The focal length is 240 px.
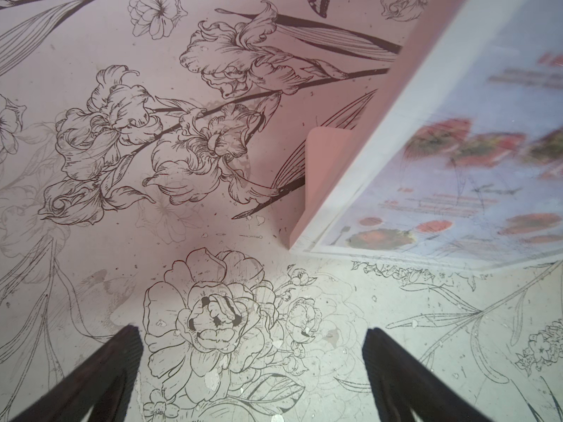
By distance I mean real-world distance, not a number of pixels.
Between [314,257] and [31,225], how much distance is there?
232mm

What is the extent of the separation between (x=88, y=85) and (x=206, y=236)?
0.555 ft

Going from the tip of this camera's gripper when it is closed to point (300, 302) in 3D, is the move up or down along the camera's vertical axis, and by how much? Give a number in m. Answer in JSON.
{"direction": "down", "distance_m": 0.020}

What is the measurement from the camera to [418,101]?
0.212 ft

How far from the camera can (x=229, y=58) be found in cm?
22.0

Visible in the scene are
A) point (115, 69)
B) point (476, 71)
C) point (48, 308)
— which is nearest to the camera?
point (476, 71)

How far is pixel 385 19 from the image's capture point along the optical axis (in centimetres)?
25.3

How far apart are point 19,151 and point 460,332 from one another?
0.396 m

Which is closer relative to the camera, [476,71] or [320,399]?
[476,71]

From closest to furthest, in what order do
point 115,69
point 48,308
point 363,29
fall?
point 48,308
point 115,69
point 363,29

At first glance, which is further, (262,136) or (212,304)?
(262,136)

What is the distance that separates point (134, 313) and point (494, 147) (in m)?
0.223

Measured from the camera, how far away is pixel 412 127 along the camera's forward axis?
7.3 centimetres

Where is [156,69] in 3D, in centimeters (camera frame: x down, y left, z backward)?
(-12.4, 11.7, -20.7)

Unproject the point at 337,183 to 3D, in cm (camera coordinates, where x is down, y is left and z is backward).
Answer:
(-1.1, -2.3, -10.2)

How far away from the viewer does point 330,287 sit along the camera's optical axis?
0.661ft

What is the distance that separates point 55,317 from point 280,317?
0.571 ft

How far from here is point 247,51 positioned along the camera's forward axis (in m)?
0.224

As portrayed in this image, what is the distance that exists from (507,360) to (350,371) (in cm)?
12.9

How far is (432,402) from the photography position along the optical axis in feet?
0.218

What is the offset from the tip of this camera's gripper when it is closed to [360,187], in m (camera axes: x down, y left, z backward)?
(-0.058, -0.043, -0.008)

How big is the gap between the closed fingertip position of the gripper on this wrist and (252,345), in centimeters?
10.3

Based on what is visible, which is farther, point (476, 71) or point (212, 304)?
point (212, 304)

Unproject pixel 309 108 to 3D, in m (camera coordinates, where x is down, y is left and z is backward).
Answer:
(-0.090, -0.024, -0.224)

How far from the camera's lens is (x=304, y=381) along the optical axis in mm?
187

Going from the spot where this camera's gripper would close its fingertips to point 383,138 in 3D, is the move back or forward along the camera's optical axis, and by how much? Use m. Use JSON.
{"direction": "back", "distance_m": 0.018}

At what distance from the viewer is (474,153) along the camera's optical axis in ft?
0.279
